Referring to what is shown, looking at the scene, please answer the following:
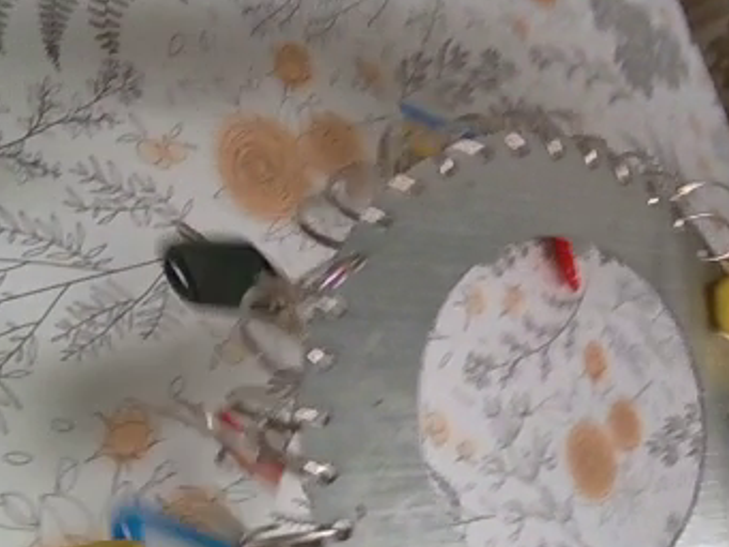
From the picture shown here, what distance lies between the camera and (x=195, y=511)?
27.6 centimetres

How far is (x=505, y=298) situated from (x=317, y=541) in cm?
6.9

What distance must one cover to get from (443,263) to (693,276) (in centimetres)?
8.3

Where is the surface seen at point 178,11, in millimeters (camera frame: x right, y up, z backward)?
(-73, 103, -335)

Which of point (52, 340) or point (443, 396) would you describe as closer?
point (443, 396)

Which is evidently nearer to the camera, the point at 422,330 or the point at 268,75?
the point at 422,330

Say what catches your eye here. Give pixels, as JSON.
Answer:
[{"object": "keyring", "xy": [394, 396]}]

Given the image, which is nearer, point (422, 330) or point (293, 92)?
point (422, 330)

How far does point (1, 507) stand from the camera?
241 millimetres

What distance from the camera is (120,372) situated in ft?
0.902

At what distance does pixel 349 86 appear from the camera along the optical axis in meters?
0.384

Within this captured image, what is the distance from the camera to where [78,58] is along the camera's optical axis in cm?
30.0

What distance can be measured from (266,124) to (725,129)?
1.509 ft

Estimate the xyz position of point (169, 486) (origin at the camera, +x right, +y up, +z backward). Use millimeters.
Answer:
(-62, -68, -273)

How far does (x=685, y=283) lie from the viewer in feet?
0.726

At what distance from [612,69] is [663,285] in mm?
380

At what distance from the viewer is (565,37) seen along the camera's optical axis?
529mm

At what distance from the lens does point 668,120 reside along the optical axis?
59.3cm
